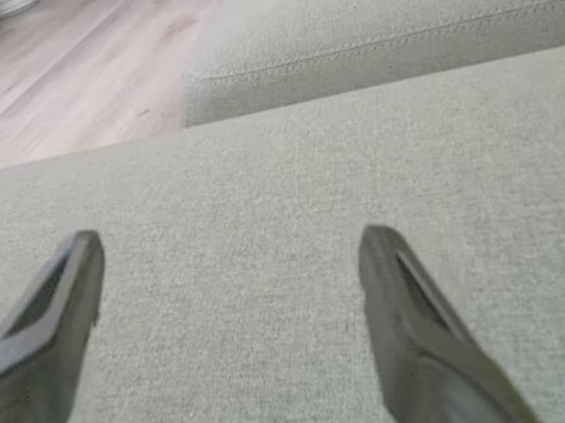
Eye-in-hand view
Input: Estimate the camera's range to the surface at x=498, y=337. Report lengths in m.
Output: 0.183 meters
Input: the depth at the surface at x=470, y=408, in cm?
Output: 7.4 centimeters
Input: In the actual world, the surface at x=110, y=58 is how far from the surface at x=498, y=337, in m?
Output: 1.975 meters
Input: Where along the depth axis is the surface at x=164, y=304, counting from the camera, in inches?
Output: 9.2 inches
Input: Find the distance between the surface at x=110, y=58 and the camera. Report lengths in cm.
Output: 198.5 centimeters
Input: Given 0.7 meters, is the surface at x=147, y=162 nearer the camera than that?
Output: yep
